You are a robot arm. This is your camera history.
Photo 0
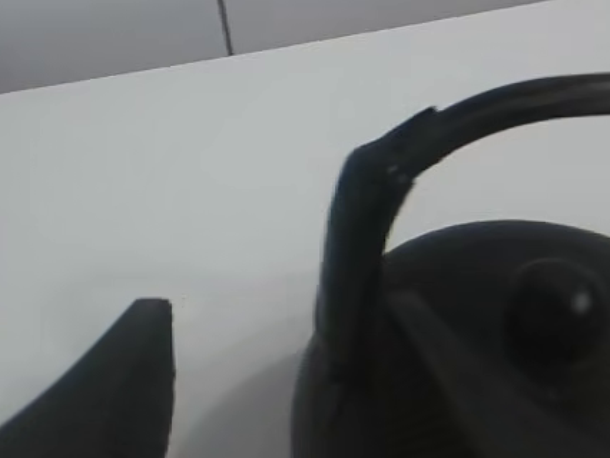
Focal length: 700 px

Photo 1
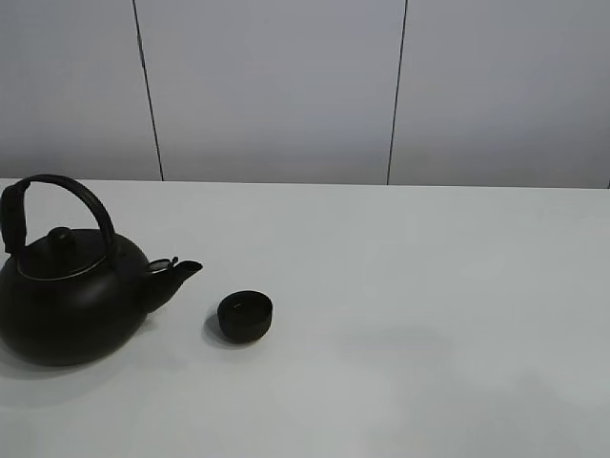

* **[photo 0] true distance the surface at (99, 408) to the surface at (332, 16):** 0.520 meters
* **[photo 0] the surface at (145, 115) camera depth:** 0.420 meters
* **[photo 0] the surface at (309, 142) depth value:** 0.380 meters
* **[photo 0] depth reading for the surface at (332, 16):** 0.563 meters
